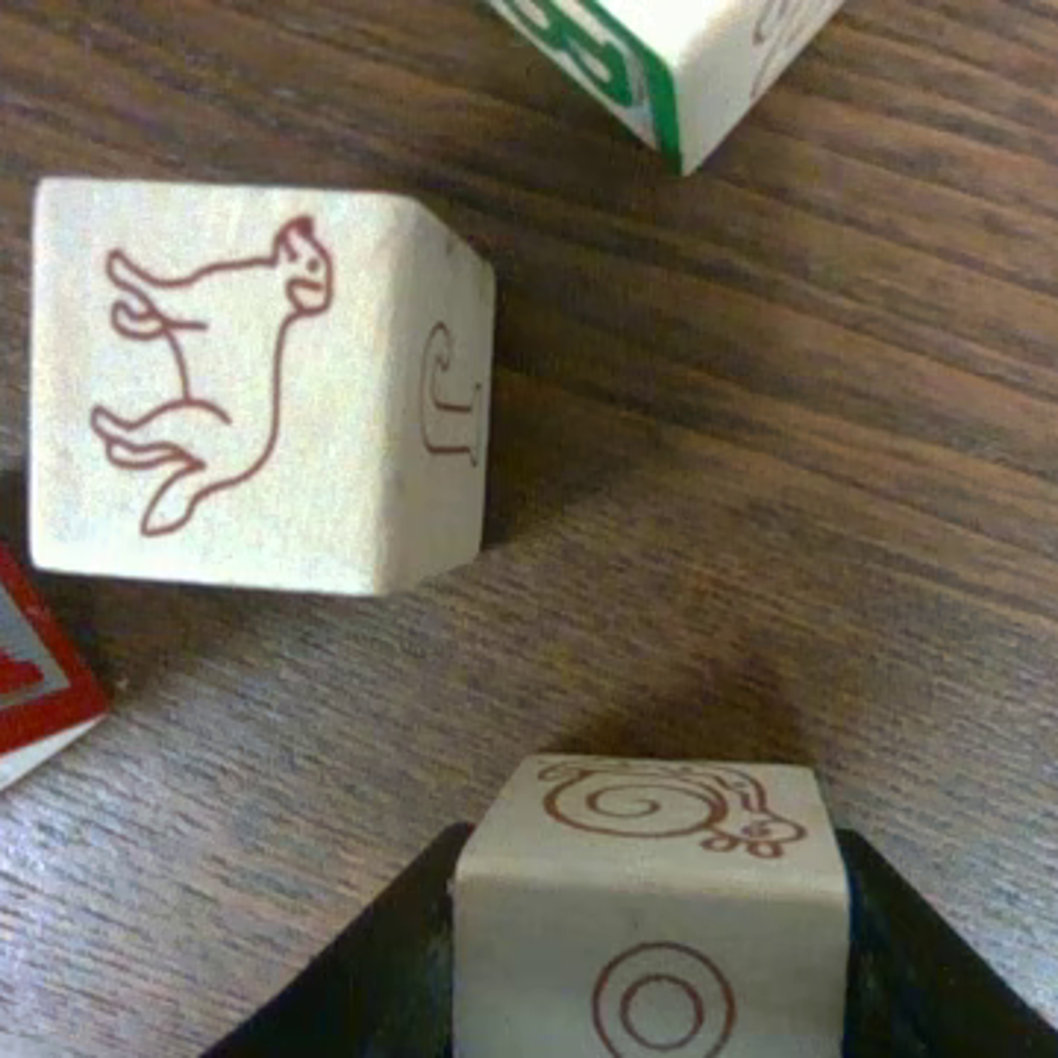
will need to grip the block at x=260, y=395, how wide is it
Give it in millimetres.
38 millimeters.
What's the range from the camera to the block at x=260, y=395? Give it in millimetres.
71 millimeters.
